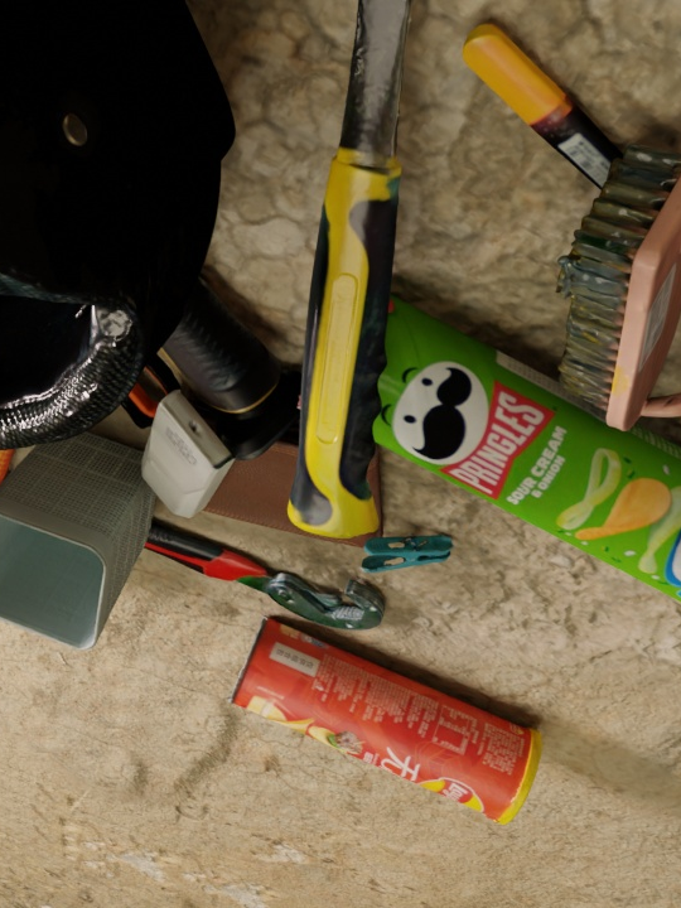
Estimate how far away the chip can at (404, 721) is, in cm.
83.2
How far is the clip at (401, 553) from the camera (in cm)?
70.4
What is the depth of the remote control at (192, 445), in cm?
65.7
